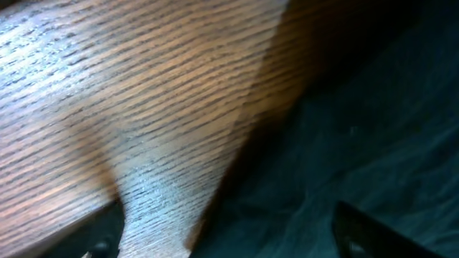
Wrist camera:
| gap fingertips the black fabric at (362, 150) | 0.068 metres. |
